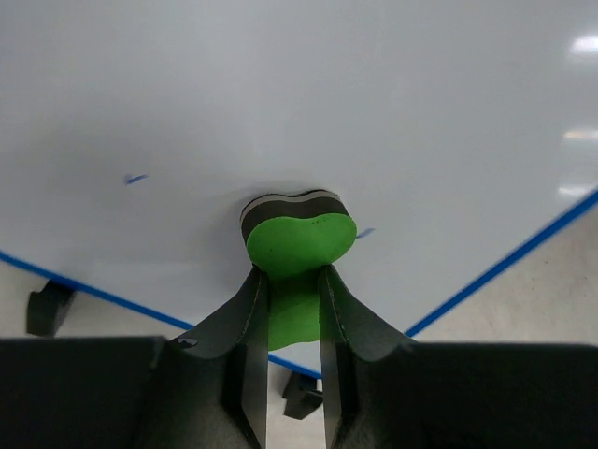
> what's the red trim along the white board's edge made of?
Trim is blue, not red; material unclear
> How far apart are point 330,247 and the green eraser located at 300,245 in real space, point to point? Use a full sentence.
Measured point to point, point 330,247 and the green eraser located at 300,245 are 1.1 centimeters apart.
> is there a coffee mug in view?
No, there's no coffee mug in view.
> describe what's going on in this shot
A black two-finger gripper is at a green object with a dark layer on its far side, which looks like a whiteboard eraser. Behind it is a glossy white board with blue edging and a couple of small blue marks. Two dark pieces show just past the board's edge, over a pale surface.
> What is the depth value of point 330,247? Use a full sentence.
By my estimate, point 330,247 is 13.0 centimeters from the camera.
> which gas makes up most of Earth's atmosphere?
Nitrogen
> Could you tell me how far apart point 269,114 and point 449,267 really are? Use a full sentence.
Between point 269,114 and point 449,267, the distance is 10.2 centimeters.
